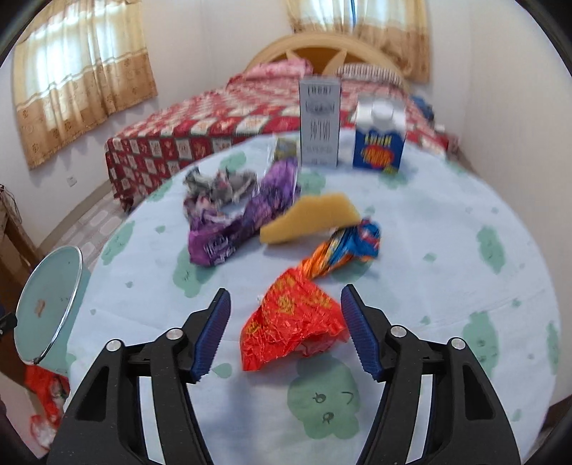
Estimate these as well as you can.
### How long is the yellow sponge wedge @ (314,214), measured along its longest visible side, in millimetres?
83 mm.

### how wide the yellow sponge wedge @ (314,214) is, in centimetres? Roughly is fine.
I'd put it at 3 cm.

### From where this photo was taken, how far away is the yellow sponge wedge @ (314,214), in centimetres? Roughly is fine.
I'd say 18 cm.

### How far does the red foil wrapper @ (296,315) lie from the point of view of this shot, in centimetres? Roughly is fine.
Looks like 13 cm.

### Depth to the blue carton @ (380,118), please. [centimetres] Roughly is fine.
Somewhere near 24 cm.

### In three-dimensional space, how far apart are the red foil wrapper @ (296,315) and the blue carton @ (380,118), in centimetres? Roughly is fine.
approx 26 cm

